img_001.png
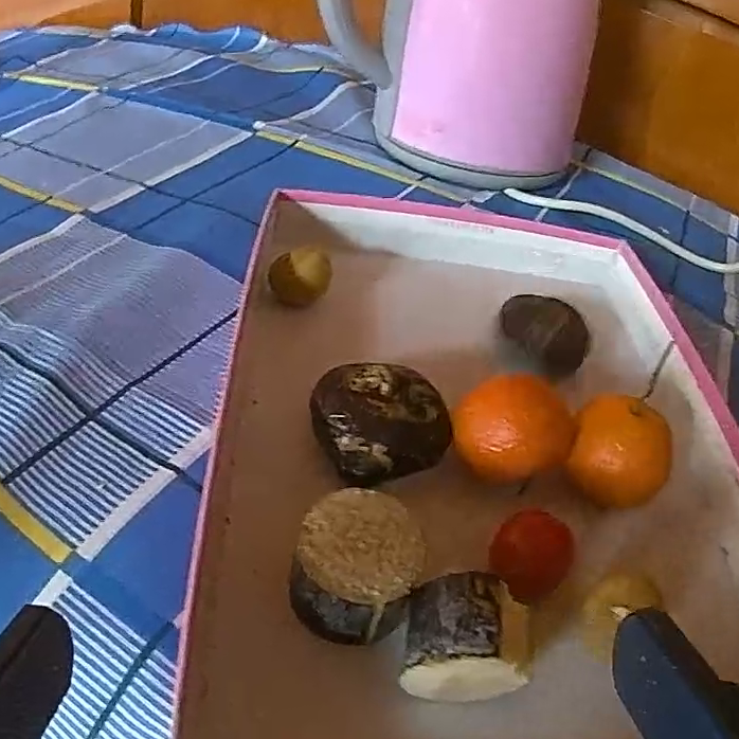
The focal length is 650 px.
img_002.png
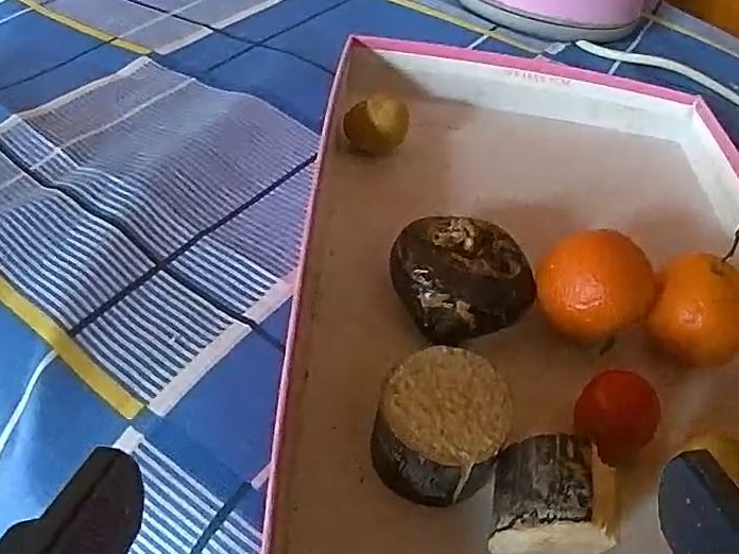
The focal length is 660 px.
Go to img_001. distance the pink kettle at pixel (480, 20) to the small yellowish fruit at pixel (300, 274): 0.218 metres.
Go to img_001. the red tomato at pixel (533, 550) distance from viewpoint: 0.180 metres.
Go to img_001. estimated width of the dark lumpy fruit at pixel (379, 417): 0.044 metres.
